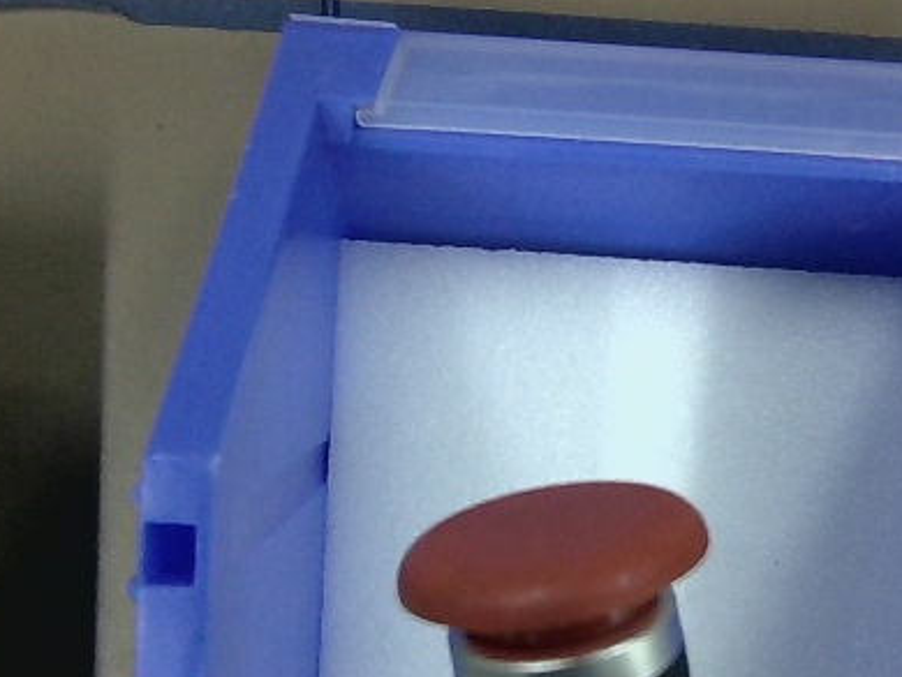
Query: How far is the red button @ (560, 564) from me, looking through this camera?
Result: 0.136 m.
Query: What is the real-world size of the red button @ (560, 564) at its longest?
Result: 0.041 m.
